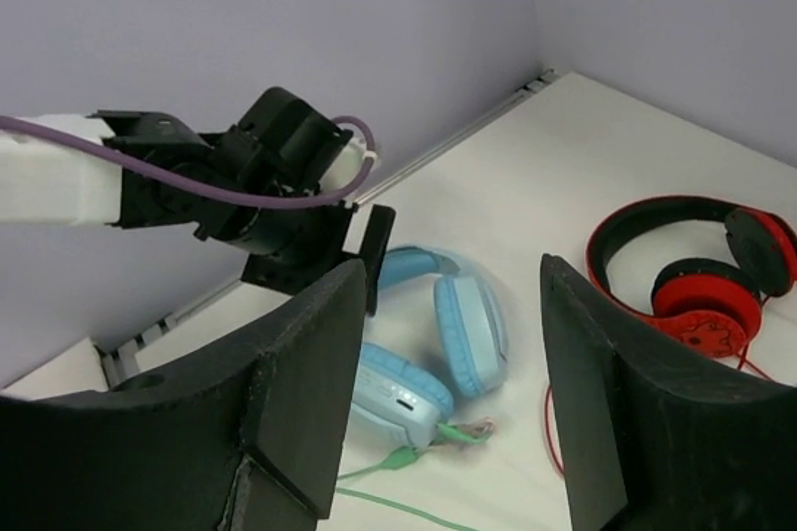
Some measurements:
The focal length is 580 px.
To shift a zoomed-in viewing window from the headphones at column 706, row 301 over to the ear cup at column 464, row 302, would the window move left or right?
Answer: left
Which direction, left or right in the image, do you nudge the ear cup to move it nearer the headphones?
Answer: right
